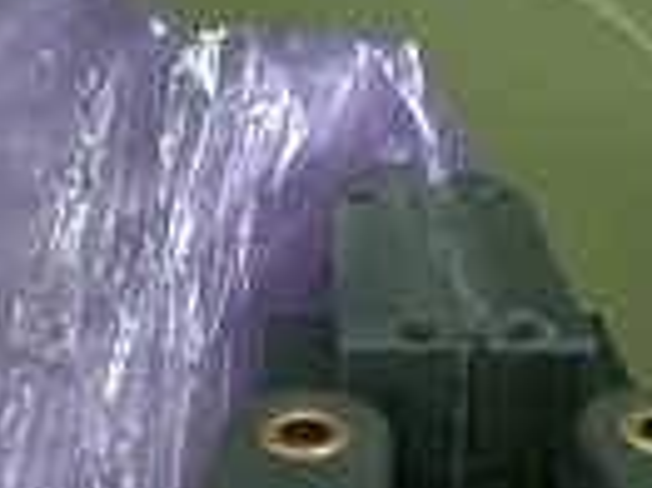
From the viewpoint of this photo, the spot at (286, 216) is 141 millimeters away.
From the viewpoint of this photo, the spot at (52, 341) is 142 millimeters away.
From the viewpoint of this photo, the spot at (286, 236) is 139 millimeters away.
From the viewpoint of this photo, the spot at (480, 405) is 80 millimeters away.
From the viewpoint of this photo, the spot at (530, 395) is 79 millimeters away.
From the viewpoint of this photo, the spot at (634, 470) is 67 millimeters away.
